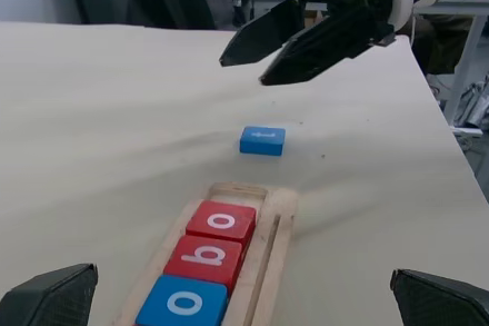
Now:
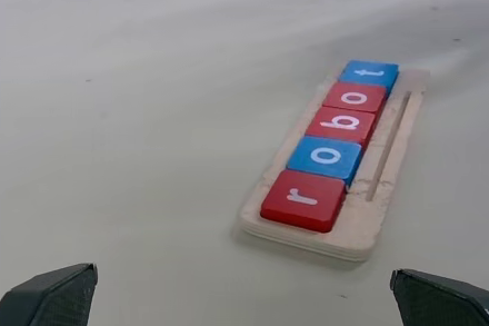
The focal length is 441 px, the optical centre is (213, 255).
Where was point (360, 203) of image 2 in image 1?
out of view
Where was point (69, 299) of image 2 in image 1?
on the gripper
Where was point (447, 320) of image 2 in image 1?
on the gripper
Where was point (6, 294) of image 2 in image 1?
on the gripper
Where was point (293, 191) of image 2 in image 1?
out of view
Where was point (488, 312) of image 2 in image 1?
on the gripper
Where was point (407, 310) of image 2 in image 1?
on the gripper
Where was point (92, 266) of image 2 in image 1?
on the gripper
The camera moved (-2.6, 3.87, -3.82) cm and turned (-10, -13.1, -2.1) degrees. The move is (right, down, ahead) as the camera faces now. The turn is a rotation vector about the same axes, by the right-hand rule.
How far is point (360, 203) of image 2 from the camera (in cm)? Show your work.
Match in image 1: out of view, so can't triangulate
Estimated depth ≈ 19.5 cm
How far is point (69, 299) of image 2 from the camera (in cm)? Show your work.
Match in image 1: it moves with the camera, so can't triangulate
Estimated depth ≈ 8.4 cm
